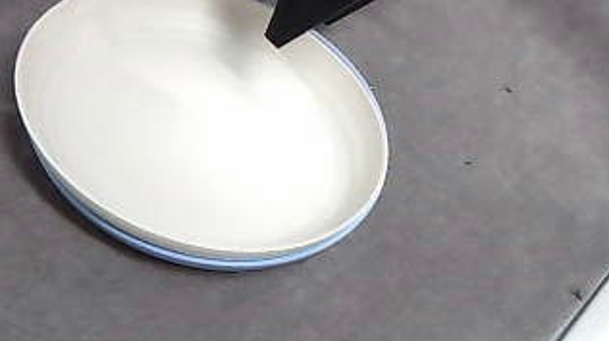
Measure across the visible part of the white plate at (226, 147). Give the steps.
Actual span ≈ 20.3 cm
Edge pixels: (16, 67), (384, 177)
Apparent span = √((384 − 16)² + (177 − 67)²) = 384 px
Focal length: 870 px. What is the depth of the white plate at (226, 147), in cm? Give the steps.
Distance = focal length × actual span ÷ apparent span = 870 × 20.3 ÷ 384 = 46.0 cm
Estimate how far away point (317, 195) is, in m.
0.49
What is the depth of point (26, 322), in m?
0.41
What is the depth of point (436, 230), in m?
0.51
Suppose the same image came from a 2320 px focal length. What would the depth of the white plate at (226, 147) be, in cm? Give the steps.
Distance = focal length × actual span ÷ apparent span = 2320 × 20.3 ÷ 384 = 122.6 cm
